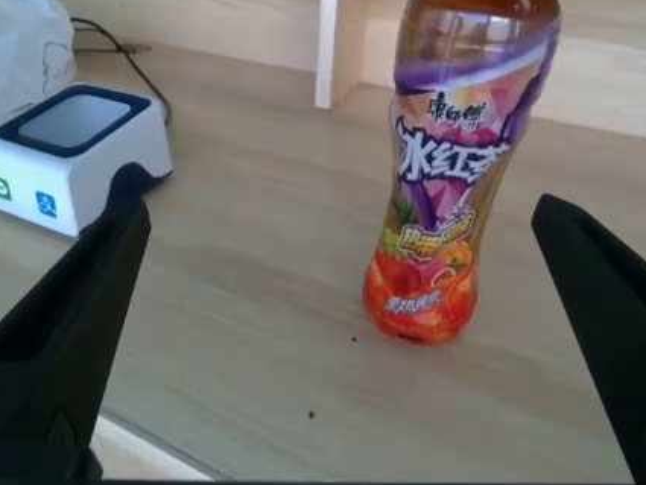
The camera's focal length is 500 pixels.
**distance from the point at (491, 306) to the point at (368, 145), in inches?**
approximately 8.6 inches

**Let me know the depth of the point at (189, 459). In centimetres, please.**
approximately 21.9 centimetres

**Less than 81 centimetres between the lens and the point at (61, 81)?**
yes

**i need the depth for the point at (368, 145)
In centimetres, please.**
approximately 47.0 centimetres

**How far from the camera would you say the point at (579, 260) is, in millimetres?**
approximately 102 millimetres

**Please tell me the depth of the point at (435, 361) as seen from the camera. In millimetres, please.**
approximately 270 millimetres

